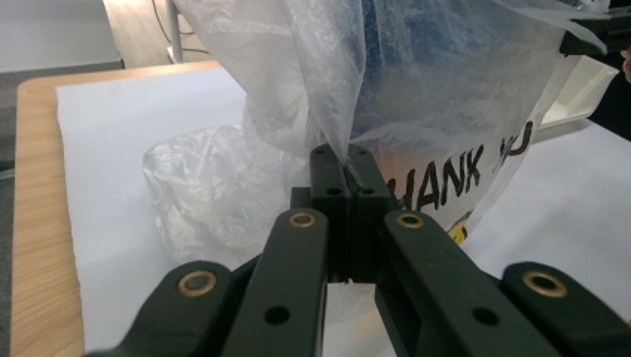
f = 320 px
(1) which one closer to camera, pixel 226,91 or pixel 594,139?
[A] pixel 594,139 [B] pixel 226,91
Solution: [B]
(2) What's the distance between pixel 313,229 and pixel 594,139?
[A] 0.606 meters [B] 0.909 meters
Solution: [A]
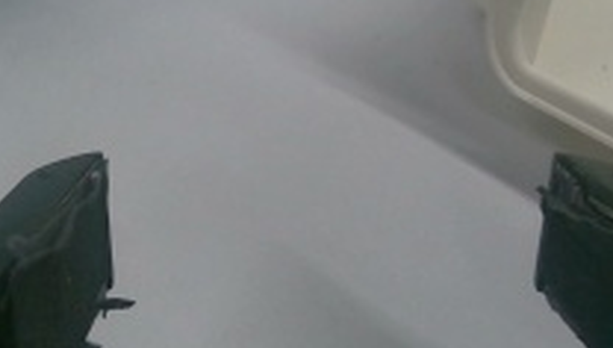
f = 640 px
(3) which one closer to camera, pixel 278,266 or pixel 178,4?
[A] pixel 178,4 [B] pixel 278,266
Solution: [B]
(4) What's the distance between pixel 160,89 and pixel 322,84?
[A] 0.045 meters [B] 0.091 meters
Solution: [A]
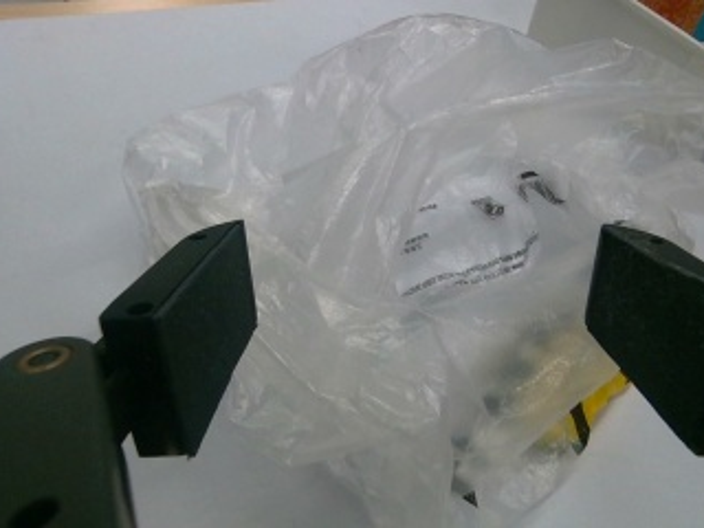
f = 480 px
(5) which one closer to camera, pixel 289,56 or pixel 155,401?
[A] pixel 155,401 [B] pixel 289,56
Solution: [A]
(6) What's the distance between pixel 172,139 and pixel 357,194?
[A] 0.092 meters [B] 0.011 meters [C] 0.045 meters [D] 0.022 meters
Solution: [A]
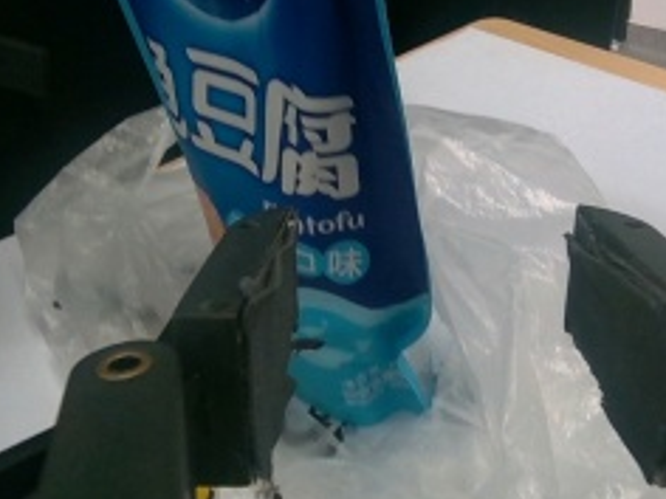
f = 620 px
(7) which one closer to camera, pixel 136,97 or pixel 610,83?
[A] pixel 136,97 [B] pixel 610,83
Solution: [B]
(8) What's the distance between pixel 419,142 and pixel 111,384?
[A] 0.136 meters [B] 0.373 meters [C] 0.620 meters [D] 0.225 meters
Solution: [D]
